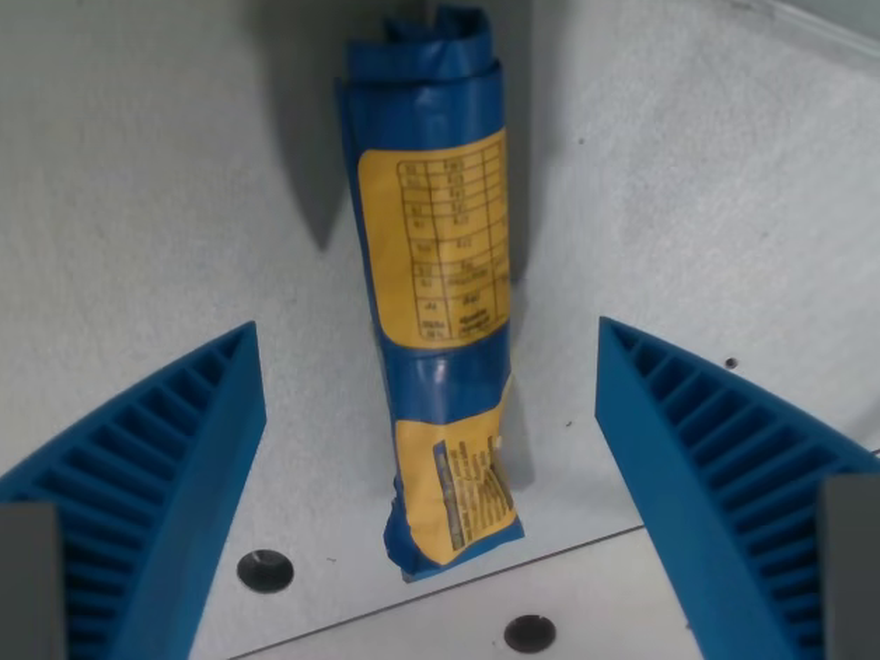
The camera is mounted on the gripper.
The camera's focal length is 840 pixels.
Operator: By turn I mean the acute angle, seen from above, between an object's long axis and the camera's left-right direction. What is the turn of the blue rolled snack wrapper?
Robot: 85 degrees
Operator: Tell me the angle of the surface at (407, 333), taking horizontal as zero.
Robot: 33 degrees
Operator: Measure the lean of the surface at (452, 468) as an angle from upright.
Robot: 87 degrees
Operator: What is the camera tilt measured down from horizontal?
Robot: 63 degrees
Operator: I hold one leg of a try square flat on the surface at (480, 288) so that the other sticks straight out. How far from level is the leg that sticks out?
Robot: 63 degrees
